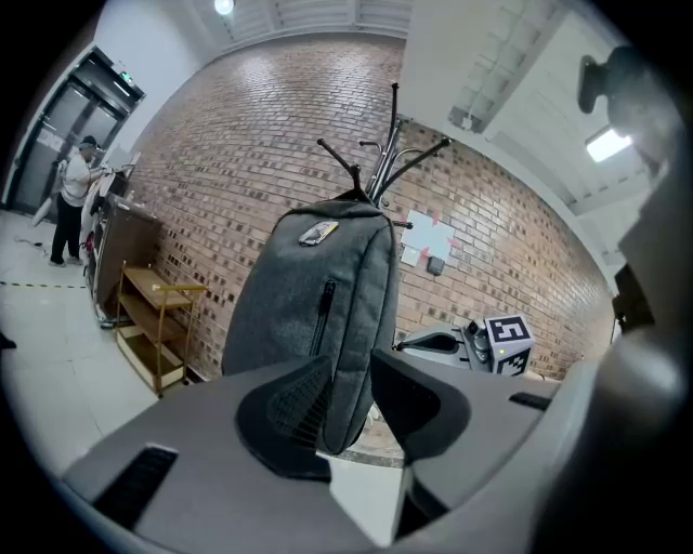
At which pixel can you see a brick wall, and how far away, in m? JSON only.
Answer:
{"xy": [218, 163], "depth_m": 0.948}

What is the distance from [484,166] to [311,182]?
1.294 m

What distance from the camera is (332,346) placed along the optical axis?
200 millimetres

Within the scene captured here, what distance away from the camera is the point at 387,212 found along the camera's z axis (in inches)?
34.62

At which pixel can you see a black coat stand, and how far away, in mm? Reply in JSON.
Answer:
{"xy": [381, 163], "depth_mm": 392}

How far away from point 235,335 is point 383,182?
0.474m

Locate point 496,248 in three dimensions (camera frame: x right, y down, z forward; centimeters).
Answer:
(96.9, -17.6, 84.9)

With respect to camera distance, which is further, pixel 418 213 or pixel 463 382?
pixel 418 213

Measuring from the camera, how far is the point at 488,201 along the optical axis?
87.1cm

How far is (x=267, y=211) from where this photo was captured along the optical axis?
0.901m

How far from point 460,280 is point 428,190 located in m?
0.578

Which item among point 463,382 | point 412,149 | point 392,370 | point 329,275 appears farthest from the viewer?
point 412,149

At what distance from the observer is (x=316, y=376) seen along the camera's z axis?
0.262 ft

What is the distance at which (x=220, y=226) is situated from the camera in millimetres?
908

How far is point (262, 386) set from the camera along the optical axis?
55mm

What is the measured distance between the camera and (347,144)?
91.9 cm

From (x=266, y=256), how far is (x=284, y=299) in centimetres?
8.8

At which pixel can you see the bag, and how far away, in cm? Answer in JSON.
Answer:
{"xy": [315, 304], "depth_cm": 20.7}

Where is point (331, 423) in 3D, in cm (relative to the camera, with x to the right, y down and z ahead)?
(-2.5, 21.8, 18.9)

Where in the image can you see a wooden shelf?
(153, 326)
